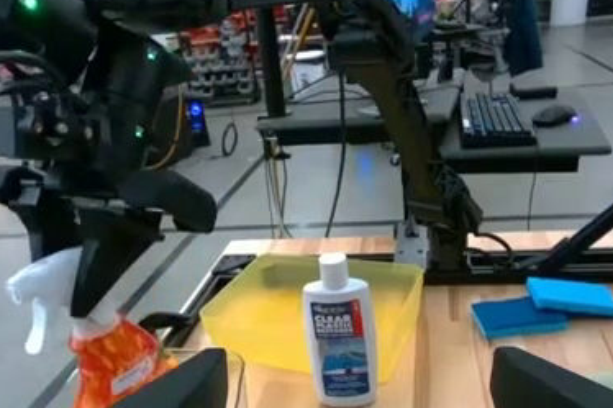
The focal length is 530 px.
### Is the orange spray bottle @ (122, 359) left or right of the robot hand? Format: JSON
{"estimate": "left"}

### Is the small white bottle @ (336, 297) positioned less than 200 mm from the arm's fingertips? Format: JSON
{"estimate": false}

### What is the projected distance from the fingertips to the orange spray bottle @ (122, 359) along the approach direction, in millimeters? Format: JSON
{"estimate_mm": 256}

